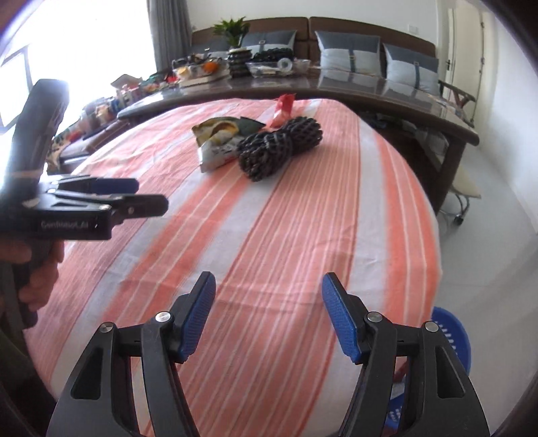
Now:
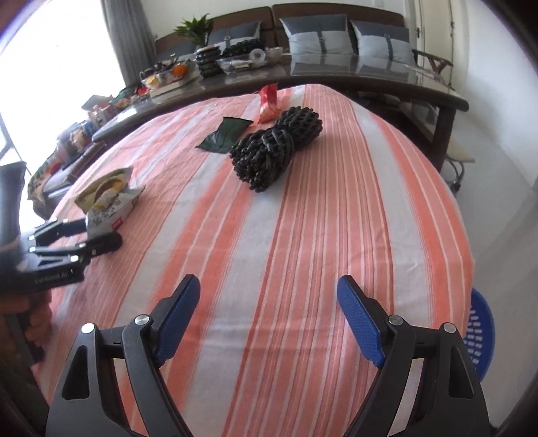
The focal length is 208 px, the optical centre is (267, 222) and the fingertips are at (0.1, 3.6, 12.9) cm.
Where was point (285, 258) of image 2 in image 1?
[263, 235]
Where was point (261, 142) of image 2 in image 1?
[263, 140]
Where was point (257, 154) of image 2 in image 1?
[257, 149]
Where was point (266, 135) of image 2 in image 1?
[269, 136]
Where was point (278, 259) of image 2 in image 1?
[257, 235]
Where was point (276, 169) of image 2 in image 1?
[271, 164]
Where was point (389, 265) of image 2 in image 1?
[350, 256]
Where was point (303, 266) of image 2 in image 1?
[276, 243]
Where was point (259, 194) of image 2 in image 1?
[254, 184]
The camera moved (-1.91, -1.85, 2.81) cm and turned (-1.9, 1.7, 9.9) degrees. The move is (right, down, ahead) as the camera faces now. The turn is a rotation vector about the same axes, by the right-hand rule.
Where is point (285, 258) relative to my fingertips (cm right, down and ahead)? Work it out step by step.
In image 1: (263, 235)
Lens distortion: small
Without the rotation = (263, 235) rotated by (1.9, -1.7, -9.9) degrees = (259, 229)
Parallax in y = 229 − 258 = -29 px
Pixels from centre = 229 − 222 = 7 px
Depth = (focal length × move down − pixels from centre × move ahead) ÷ parallax = (208 × (-1.85) − 7 × 2.81) ÷ (-29) = (-384.8 − 19.67) ÷ (-29) = -404.47 ÷ (-29) = 13.9 cm
Right of the camera = (x − centre x) × depth ÷ focal length = (285 − 267) × 13.9 ÷ 208 = 1.2 cm
Down from the camera = (y − centre y) × depth ÷ focal length = (258 − 222) × 13.9 ÷ 208 = 2.4 cm
Offset = (right, down, depth) − fingertips = (1.2, 2.4, 13.9) − (0.1, 3.6, 12.9) = (1.1, -1.2, 1.0) cm
Would the fingertips close on that exact spot? maybe
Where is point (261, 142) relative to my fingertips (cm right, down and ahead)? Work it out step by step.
In image 1: (263, 140)
Lens distortion: small
Without the rotation = (263, 140) rotated by (1.9, -1.7, -9.9) degrees = (242, 134)
Parallax in x = 242 − 261 = -19 px
Pixels from centre = 242 − 267 = -25 px
Depth = (focal length × move right − pixels from centre × move ahead) ÷ parallax = (208 × (-1.91) − (-25) × 2.81) ÷ (-19) = (-397.28 − (-70.25)) ÷ (-19) = -327.03 ÷ (-19) = 17.2 cm
Right of the camera ≈ -0.5 cm
Down from the camera ≈ -7.0 cm
Offset = (right, down, depth) − fingertips = (-0.5, -7.0, 17.2) − (0.1, 3.6, 12.9) = (-0.6, -10.6, 4.3) cm
Would the fingertips close on that exact spot? no
